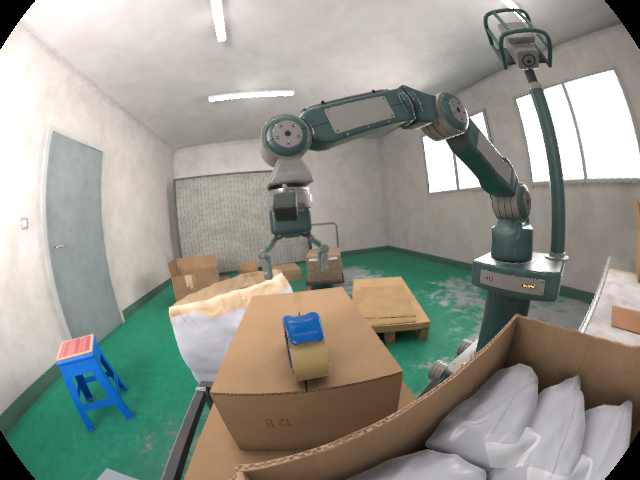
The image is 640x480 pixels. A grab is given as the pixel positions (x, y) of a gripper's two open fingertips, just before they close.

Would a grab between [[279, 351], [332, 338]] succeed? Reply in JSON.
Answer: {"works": true}

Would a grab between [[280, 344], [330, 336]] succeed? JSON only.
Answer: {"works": true}

